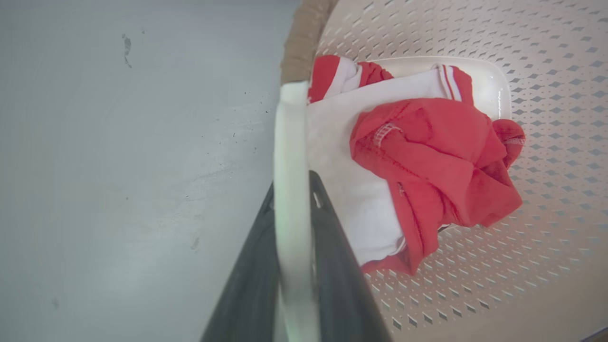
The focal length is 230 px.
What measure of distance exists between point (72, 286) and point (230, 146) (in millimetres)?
337

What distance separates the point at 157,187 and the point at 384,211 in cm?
31.6

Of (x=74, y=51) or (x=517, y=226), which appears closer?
(x=517, y=226)

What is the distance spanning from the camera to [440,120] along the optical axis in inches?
6.59

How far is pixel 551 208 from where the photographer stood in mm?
227

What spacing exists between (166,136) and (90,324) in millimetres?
335

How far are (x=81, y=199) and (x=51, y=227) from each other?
7.0 cm

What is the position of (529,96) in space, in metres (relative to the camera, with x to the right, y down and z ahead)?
(0.244, -0.072, 0.239)

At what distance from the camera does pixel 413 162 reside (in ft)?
0.55

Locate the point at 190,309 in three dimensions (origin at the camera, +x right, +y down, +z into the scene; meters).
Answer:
(-0.178, 0.232, 0.361)

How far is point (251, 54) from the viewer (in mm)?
325

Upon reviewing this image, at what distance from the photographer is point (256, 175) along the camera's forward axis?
1.160 ft

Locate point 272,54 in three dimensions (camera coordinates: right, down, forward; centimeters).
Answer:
(-4.2, -15.3, 32.6)

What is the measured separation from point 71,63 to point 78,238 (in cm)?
25.4

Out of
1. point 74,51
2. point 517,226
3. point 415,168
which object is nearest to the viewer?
point 415,168

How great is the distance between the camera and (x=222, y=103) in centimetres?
33.3

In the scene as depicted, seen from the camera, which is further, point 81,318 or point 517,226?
point 81,318

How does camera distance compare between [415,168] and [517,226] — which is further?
[517,226]

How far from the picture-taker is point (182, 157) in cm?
33.8

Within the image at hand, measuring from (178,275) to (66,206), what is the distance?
193mm

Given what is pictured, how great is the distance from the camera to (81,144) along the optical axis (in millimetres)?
321

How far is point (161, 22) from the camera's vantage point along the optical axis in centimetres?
30.7

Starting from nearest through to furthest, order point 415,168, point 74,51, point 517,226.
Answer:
point 415,168
point 517,226
point 74,51
